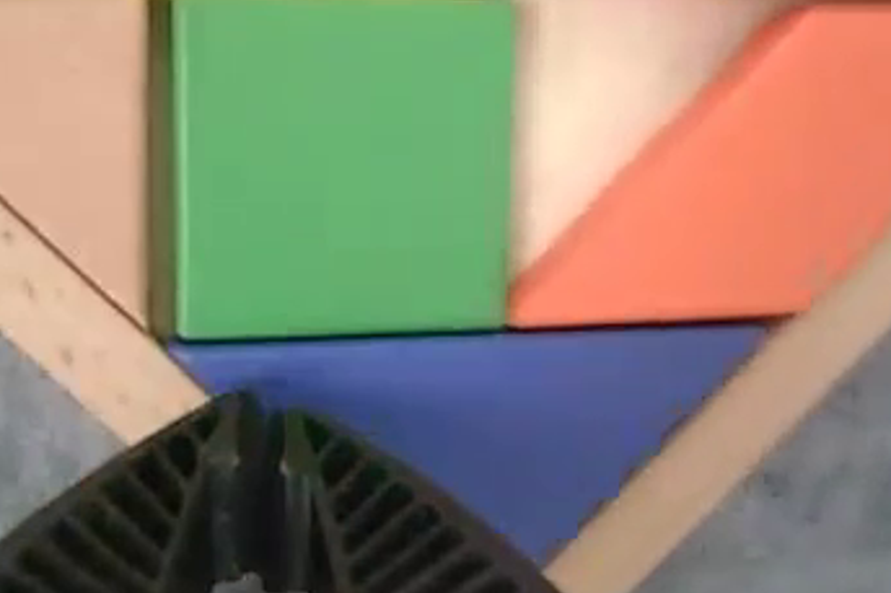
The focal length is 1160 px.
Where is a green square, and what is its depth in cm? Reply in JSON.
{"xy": [343, 125], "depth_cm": 12.3}
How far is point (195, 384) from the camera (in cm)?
12.4
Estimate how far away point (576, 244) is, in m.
0.13
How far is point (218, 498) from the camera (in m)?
0.11
